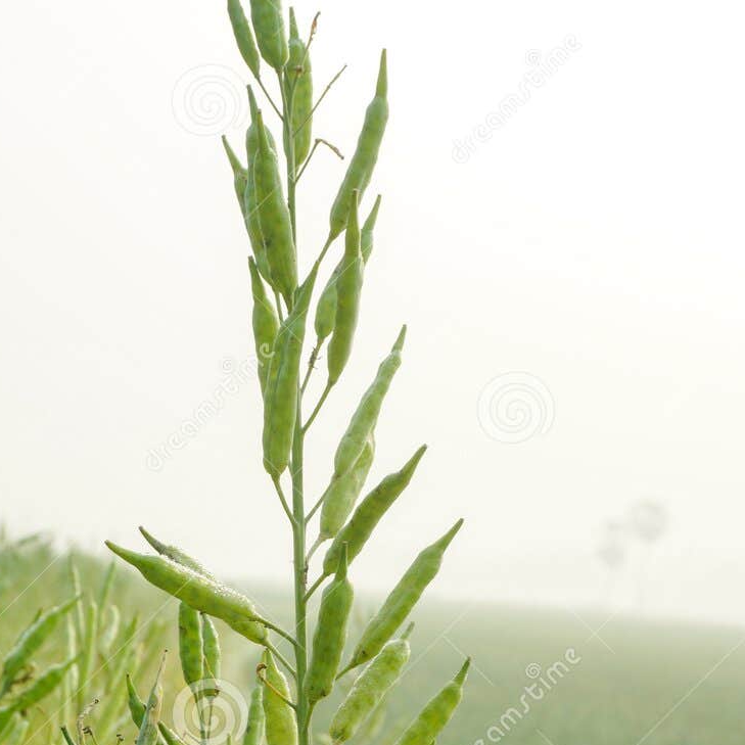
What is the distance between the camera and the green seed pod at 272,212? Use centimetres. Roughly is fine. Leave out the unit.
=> 33
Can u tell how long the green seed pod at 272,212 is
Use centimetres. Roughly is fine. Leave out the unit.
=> 5
